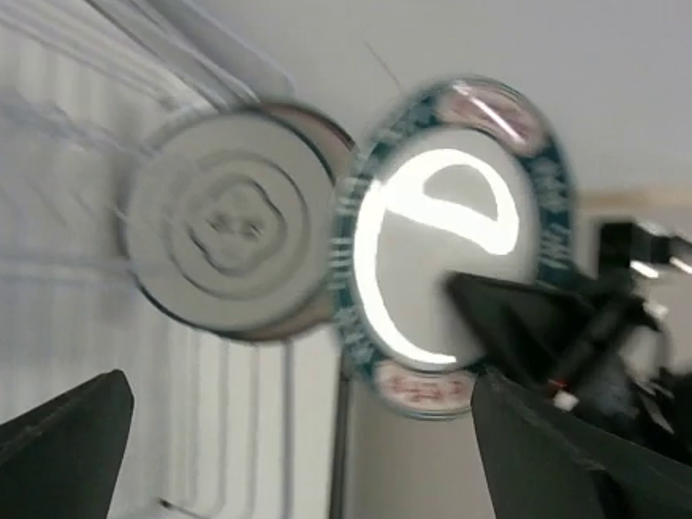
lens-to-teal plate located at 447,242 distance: 34.9 cm
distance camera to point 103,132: 50.0 cm
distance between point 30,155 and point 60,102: 5.2 cm
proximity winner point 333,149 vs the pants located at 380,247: can't see any pants
